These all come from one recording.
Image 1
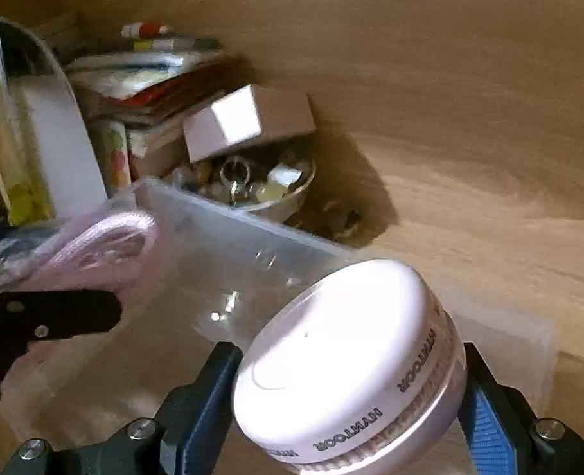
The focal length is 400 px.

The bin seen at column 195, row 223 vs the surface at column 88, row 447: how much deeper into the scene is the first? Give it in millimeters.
172 millimeters
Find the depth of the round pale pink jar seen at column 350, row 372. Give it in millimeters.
76 millimeters
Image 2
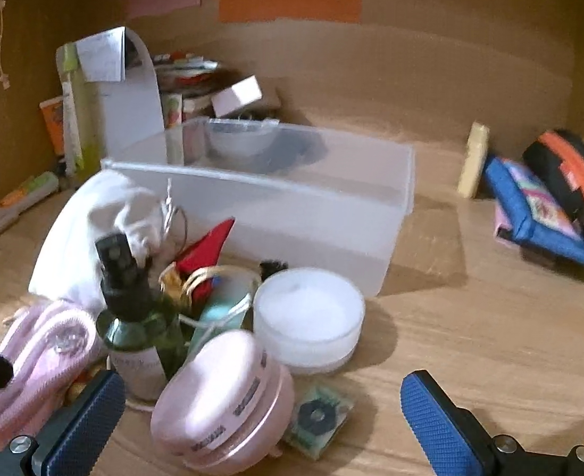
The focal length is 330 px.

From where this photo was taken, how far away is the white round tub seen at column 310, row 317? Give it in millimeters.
174 millimeters
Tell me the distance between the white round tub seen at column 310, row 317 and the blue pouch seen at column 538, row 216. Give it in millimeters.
253 millimeters
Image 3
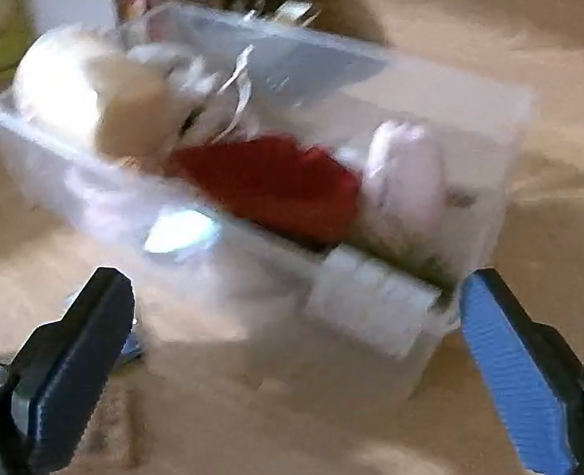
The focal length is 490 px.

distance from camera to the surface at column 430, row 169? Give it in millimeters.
211 millimeters
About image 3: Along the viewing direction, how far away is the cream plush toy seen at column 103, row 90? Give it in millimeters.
198 millimeters
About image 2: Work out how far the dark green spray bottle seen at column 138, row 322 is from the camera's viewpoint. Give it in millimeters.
129 millimeters
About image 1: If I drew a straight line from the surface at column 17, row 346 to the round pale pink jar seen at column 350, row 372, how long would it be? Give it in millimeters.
109 millimeters
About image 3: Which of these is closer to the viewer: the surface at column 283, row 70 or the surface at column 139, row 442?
the surface at column 139, row 442
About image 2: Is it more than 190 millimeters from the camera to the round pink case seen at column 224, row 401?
no
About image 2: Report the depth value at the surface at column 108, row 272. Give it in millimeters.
118 millimeters
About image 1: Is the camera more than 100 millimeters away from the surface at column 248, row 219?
yes
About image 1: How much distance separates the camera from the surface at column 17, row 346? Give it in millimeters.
106 millimeters
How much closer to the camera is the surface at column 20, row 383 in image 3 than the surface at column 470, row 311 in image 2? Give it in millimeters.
149 millimeters
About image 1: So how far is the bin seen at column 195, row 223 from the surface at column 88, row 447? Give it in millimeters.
181 millimeters
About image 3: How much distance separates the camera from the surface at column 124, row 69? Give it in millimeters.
205 millimeters
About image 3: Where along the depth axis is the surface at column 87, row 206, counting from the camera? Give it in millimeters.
237 millimeters
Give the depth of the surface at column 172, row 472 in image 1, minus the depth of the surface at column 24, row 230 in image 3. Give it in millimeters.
-206 millimeters
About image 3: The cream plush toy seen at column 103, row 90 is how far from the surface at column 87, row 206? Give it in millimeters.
66 millimeters
